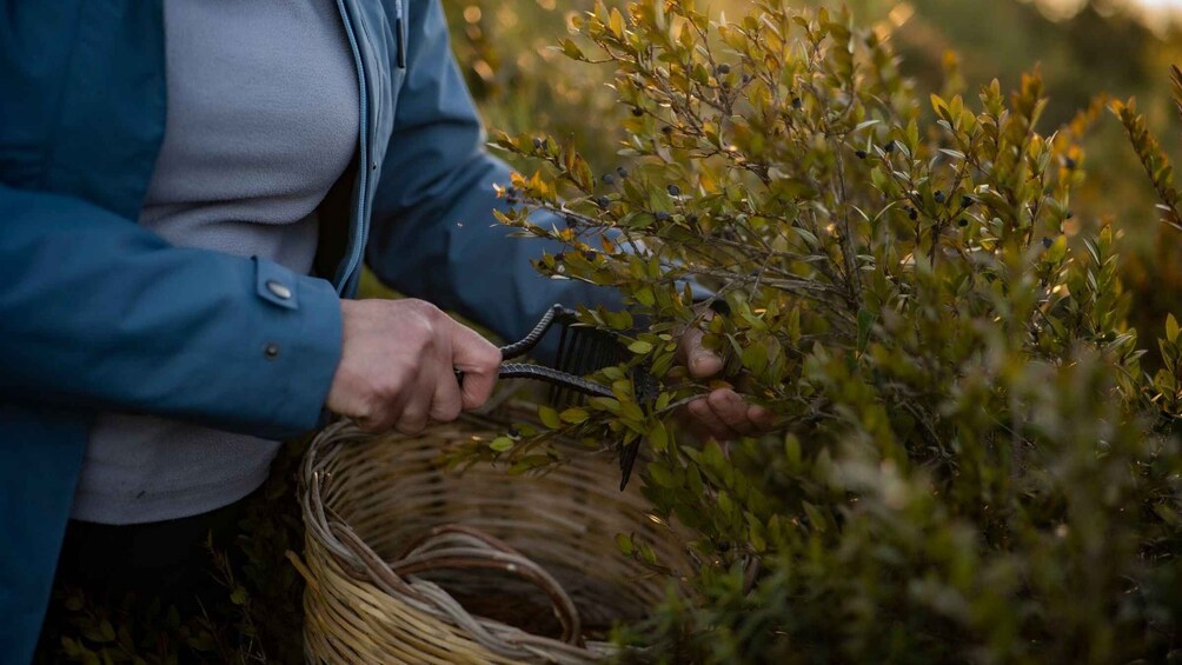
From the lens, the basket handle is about 40.5 inches away.
